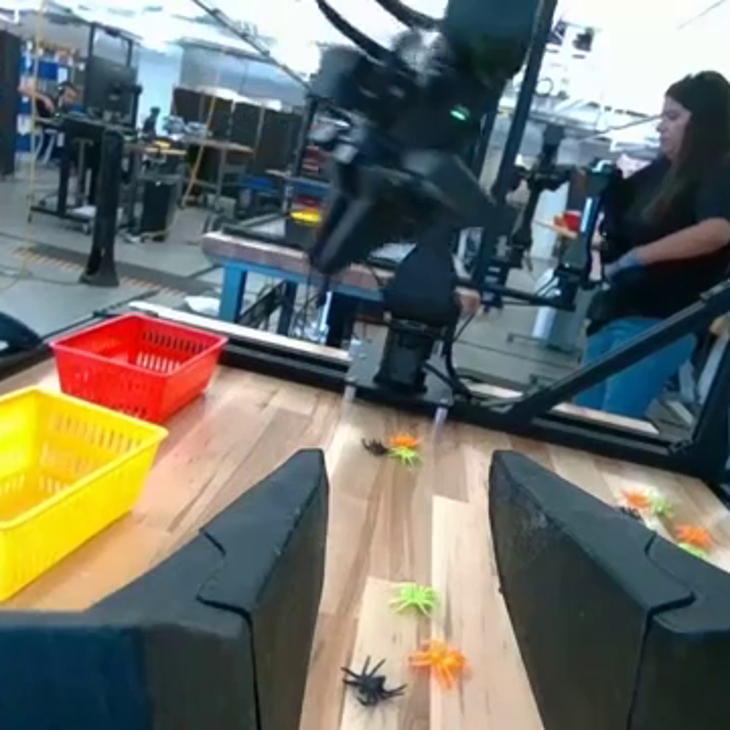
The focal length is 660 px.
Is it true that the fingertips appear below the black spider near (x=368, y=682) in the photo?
no
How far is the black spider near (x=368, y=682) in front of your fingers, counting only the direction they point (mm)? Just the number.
173
